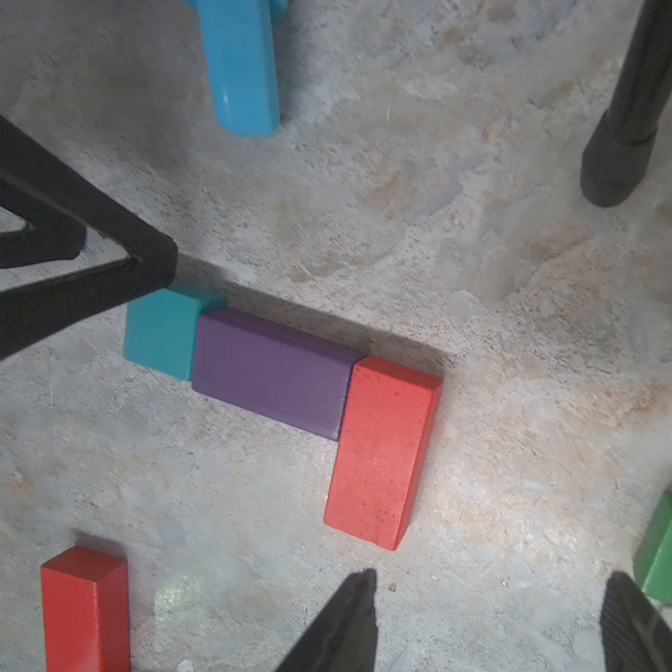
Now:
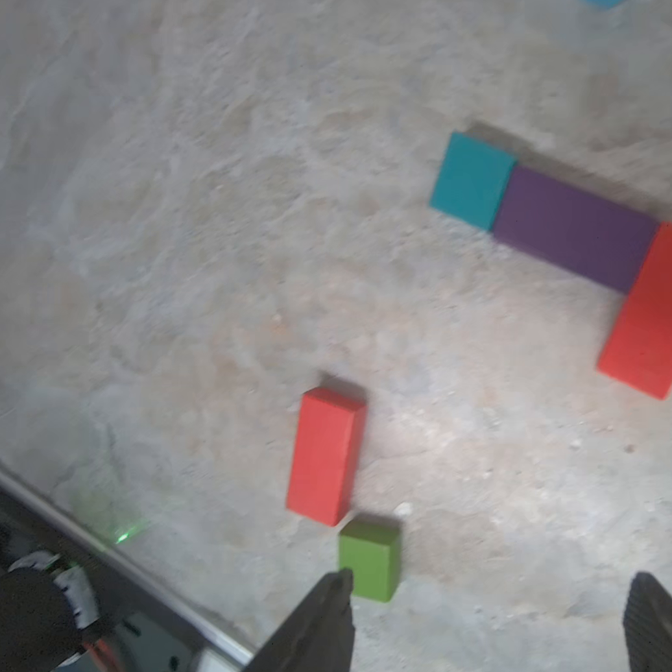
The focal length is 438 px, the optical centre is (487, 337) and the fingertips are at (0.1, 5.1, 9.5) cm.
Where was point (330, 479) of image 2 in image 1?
[88, 651]
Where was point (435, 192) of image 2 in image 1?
[126, 346]
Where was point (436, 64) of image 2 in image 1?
[122, 198]
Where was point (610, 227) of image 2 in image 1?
[307, 370]
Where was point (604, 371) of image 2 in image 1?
[331, 522]
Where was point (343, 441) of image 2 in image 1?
[92, 609]
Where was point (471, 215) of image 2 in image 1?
[168, 368]
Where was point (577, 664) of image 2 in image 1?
out of view
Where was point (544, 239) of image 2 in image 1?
[244, 389]
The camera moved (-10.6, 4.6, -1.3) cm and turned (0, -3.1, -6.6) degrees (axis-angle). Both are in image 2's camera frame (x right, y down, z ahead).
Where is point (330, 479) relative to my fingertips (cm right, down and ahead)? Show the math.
Same point in image 1: (88, 651)
Lens distortion: small
With the camera's turn undone = (88, 651) rotated by (0, 3.1, 6.6) degrees = (98, 592)
Disparity in x = 98 - 330 = -232 px
Pixels from centre = 98 - 487 = -389 px
Depth = (focal length * move right - pixels from centre * move ahead) / disparity = (438 * (-10.6) - (-389) * (-1.3)) / (-232) = (-4642.8 - 505.7) / (-232) = -5148.5 / (-232) = 22.2 cm
Right of the camera: about -7.9 cm
Down from the camera: about 6.7 cm
From the fingertips = (right, down, depth) - fingertips = (-7.9, 6.7, 22.2) - (0.1, 5.1, 9.5) = (-8.0, 1.6, 12.7) cm
Would closing now pinch that exact spot? no
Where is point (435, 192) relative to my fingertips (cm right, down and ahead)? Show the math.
Same point in image 1: (126, 346)
Lens distortion: small
With the camera's turn undone = (126, 346) rotated by (0, 3.1, 6.6) degrees = (165, 307)
Disparity in x = 165 - 435 = -270 px
Pixels from centre = 165 - 487 = -322 px
Depth = (focal length * move right - pixels from centre * move ahead) / disparity = (438 * (-10.6) - (-322) * (-1.3)) / (-270) = (-4642.8 - 418.6) / (-270) = -5061.4 / (-270) = 18.7 cm
Right of the camera: about -2.2 cm
Down from the camera: about -5.8 cm
From the fingertips = (right, down, depth) - fingertips = (-2.2, -5.8, 18.7) - (0.1, 5.1, 9.5) = (-2.3, -10.9, 9.2) cm
Would closing now pinch that exact spot? no
